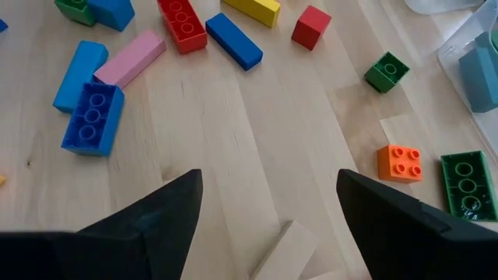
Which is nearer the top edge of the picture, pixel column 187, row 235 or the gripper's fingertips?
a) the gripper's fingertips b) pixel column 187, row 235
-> a) the gripper's fingertips
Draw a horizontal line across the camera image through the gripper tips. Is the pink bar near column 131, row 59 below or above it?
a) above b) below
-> a) above
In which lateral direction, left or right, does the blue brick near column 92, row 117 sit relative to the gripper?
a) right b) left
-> b) left
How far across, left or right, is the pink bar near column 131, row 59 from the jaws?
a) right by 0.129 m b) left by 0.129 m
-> b) left by 0.129 m
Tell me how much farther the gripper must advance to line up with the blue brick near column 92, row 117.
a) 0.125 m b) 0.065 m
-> a) 0.125 m
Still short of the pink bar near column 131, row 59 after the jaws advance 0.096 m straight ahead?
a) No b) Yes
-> b) Yes
